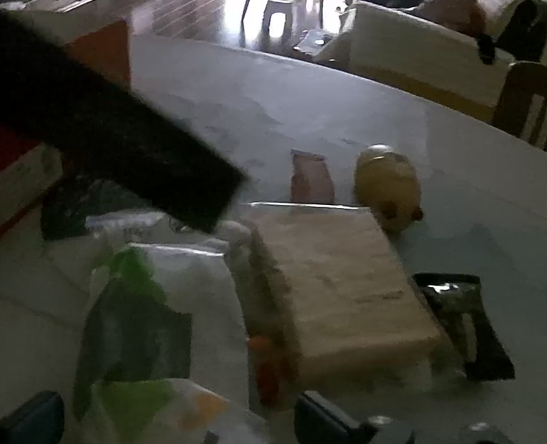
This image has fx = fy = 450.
[INFO] depth diff pixel (x=496, y=202) - pixel (x=385, y=249) (mm): 148
[INFO] depth diff pixel (x=484, y=337) - pixel (x=198, y=350) (mm): 74
[INFO] depth diff pixel (x=41, y=187) - pixel (x=302, y=267) (mm): 65
[INFO] pixel (x=26, y=274) camera distance (mm): 256
